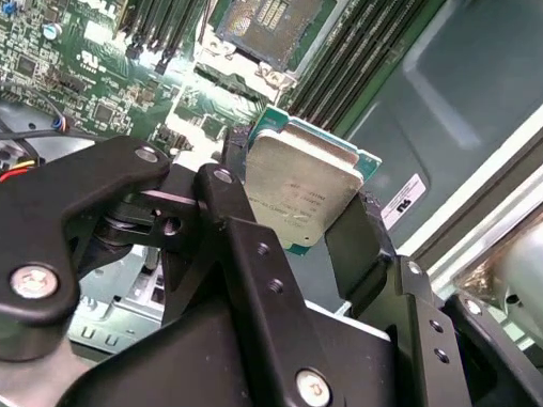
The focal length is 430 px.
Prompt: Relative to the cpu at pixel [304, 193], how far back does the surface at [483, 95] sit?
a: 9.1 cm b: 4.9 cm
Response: b

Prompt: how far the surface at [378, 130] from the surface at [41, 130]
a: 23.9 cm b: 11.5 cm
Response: a

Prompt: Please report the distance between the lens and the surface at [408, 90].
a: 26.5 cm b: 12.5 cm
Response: a

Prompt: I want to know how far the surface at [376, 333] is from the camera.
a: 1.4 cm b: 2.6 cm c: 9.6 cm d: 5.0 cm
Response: c

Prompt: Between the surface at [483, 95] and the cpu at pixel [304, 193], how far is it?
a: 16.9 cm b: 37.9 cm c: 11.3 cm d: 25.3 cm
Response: c

